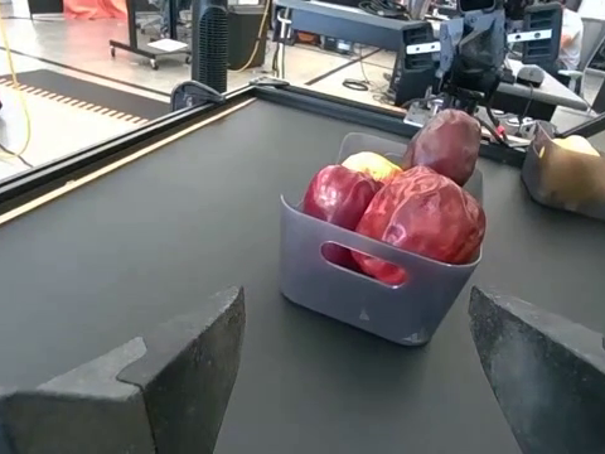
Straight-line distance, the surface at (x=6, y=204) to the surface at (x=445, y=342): 0.4 meters.
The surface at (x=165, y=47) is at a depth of 3.8 meters.
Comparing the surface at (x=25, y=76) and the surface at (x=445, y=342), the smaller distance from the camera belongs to the surface at (x=445, y=342).
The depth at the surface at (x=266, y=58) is 4.4 meters.
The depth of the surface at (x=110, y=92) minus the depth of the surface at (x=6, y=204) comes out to 2.8 meters.
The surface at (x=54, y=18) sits 4.9 meters from the camera.
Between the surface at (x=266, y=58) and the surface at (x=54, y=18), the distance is 2.6 meters.
